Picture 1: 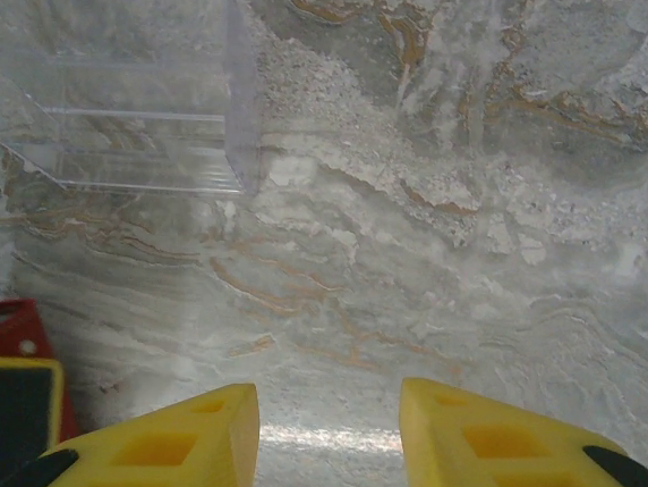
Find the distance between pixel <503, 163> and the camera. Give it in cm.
21.4 cm.

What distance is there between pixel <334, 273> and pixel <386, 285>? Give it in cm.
2.6 cm.

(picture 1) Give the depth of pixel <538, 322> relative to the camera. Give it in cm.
21.8 cm.

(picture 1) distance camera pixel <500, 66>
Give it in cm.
21.1 cm.

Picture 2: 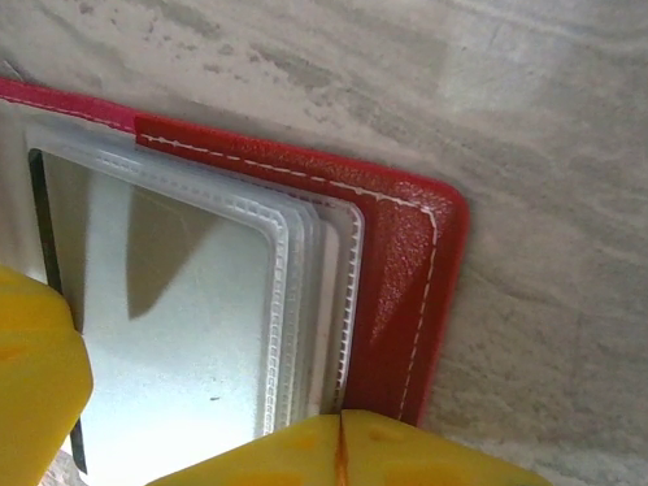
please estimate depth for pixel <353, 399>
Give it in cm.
8.9 cm.

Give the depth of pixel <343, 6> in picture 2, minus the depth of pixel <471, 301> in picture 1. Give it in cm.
-15.2 cm.

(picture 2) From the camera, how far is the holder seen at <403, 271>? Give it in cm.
7.7 cm.

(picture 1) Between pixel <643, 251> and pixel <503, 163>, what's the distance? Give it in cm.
8.0 cm.

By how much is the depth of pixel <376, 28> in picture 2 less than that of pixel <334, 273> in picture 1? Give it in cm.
15.7 cm.

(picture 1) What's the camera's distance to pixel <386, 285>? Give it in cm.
22.3 cm.

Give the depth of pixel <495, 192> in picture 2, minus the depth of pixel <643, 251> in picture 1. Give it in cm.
-14.4 cm.

